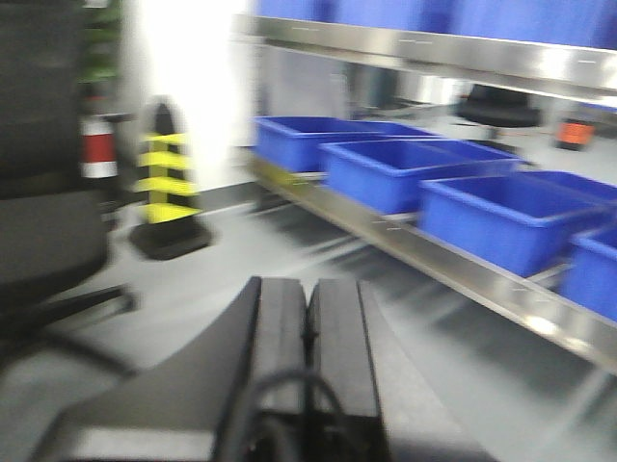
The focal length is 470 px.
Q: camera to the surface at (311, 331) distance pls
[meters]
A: 0.10 m.
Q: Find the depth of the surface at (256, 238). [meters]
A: 2.22 m.
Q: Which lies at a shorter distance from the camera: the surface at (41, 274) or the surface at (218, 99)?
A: The surface at (41, 274).
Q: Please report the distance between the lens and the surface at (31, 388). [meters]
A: 1.28 m.
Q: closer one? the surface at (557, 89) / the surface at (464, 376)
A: The surface at (557, 89).
